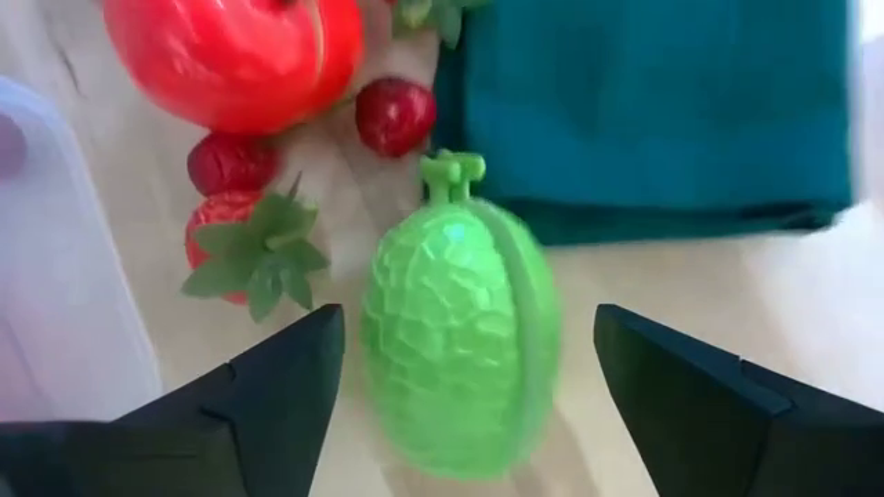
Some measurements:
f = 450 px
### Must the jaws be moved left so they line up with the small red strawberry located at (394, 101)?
yes

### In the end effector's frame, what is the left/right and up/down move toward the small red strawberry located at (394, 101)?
left: 2.3 cm, up: 5.0 cm

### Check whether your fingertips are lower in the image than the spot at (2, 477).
no

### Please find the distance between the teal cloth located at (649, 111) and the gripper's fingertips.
about 8.0 cm

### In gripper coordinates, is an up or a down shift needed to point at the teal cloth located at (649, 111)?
up

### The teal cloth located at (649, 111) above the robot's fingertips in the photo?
yes

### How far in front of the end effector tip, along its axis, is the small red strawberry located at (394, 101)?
about 3.3 cm

